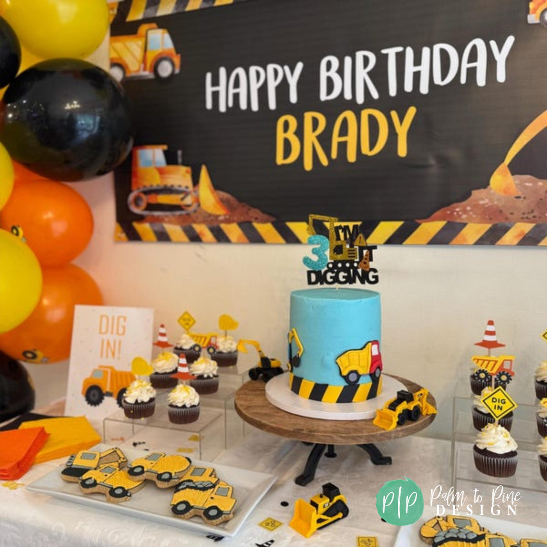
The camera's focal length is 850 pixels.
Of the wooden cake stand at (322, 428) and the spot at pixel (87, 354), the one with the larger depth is the spot at pixel (87, 354).
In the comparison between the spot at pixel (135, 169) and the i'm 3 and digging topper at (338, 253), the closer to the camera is the i'm 3 and digging topper at (338, 253).
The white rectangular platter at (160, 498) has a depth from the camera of 1.30 metres.
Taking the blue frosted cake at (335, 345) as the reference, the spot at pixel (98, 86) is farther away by 0.23 metres.
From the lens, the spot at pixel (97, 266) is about 1.92 metres away.
